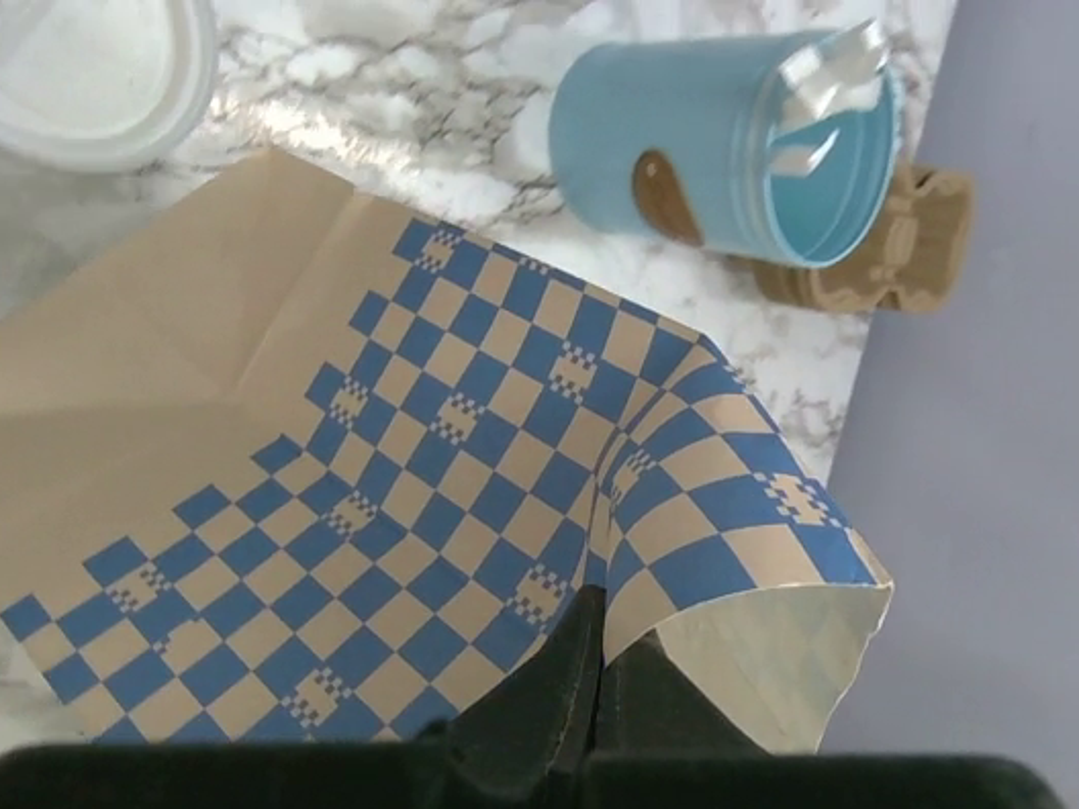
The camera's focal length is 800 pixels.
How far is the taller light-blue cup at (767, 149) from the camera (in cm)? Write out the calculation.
Real size ≈ 18.7 cm
Edges: (550, 149), (898, 149)
Apparent size = 898 - 550 = 348 px
Depth = focal length * real size / apparent size = 800 * 18.7 / 348 = 43.0 cm
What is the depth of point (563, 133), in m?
0.438
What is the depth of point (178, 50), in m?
0.287
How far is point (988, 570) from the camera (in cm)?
72.5
